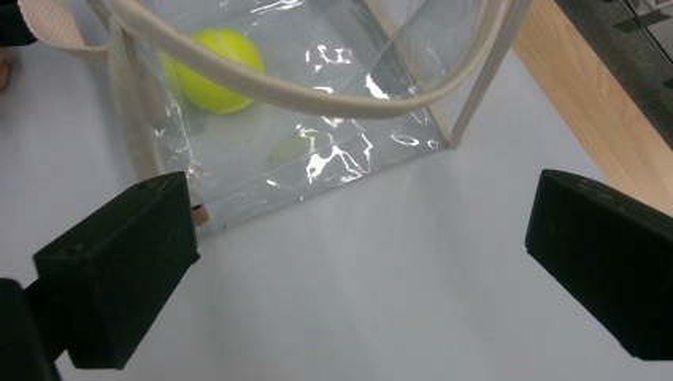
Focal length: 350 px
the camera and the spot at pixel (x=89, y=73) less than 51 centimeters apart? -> Yes
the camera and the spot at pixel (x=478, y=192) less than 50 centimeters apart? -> Yes
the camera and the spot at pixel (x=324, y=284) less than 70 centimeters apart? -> Yes
